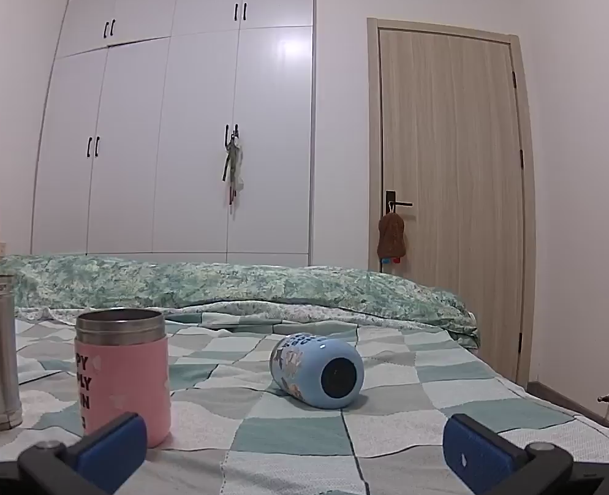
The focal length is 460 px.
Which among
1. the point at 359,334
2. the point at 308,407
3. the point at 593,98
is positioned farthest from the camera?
the point at 593,98

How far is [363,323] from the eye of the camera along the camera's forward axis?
1054 millimetres

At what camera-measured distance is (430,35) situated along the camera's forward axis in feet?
7.86

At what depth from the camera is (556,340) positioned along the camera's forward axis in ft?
6.62

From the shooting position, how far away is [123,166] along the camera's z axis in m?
2.45

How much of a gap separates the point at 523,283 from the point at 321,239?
1.12 m

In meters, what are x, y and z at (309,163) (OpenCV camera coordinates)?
(0.025, -0.442, 2.380)

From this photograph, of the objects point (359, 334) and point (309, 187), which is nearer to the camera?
point (359, 334)

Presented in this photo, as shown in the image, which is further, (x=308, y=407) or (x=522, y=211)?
(x=522, y=211)

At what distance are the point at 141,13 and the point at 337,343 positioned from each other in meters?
2.81

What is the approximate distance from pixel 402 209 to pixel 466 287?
1.725 ft

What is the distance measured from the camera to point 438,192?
2329mm

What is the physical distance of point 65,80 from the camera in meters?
2.53

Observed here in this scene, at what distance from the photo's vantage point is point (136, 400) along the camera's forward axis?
32.5cm

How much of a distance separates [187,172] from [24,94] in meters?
1.21

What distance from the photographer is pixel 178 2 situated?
250.5 centimetres

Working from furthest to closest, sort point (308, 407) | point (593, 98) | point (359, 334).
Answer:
1. point (593, 98)
2. point (359, 334)
3. point (308, 407)

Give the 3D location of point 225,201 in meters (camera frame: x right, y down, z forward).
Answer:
(-0.415, -0.250, 2.393)

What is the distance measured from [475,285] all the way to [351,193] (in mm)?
809

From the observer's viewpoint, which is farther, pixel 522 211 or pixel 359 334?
pixel 522 211

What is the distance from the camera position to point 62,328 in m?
0.98

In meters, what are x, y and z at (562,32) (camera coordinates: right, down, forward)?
(1.302, -1.150, 1.873)

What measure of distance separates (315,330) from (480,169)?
1712 millimetres
